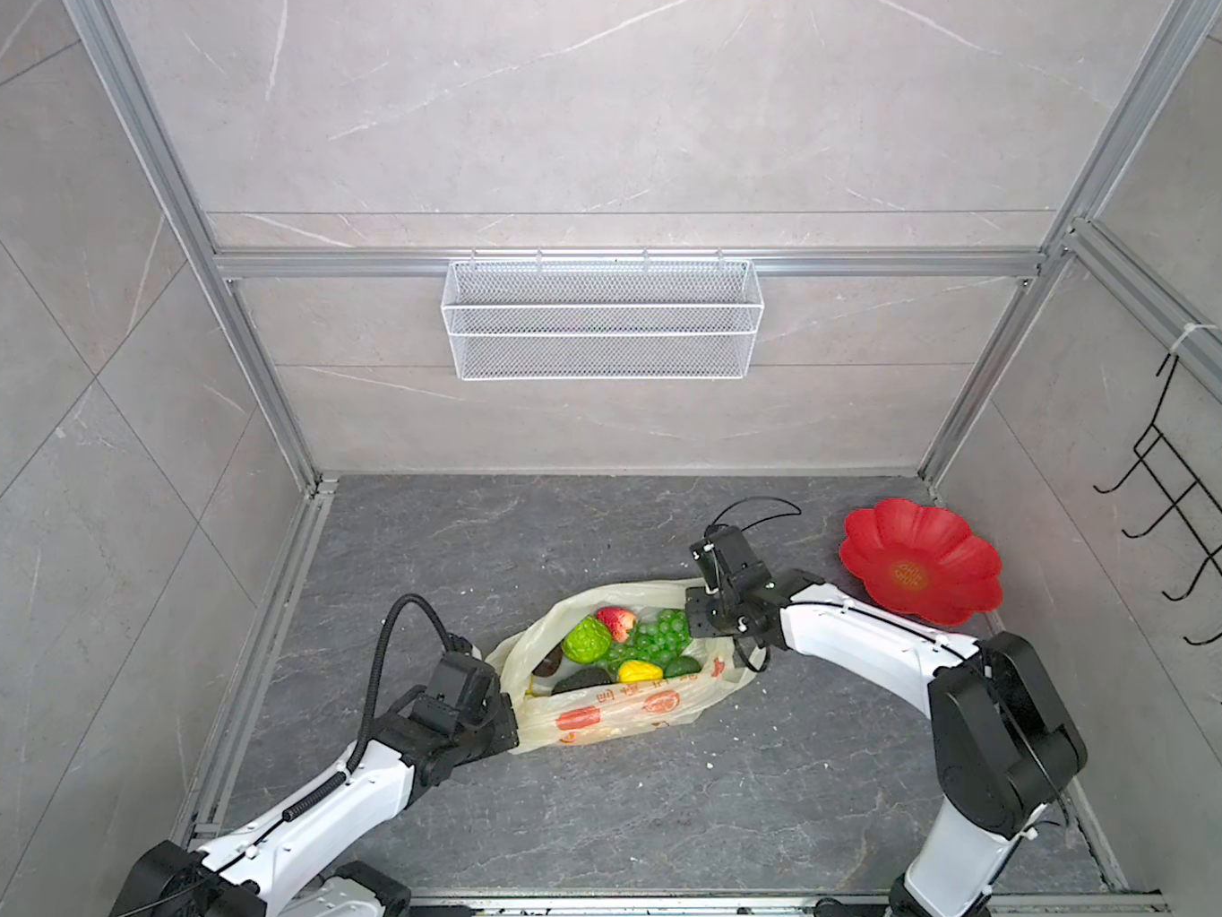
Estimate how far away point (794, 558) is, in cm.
110.6
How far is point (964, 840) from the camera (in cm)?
55.7
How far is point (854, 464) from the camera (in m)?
1.271
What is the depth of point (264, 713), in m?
0.931
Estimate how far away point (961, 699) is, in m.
0.475
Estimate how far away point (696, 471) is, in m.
1.251
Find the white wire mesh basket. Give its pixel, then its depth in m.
(506, 327), 0.902 m
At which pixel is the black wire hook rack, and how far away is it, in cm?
(1160, 454), 77.4 cm
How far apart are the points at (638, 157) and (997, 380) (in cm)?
70.2
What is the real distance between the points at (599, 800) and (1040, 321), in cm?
96.4
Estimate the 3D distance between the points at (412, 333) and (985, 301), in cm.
89.2
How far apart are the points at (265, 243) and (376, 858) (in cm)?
84.6
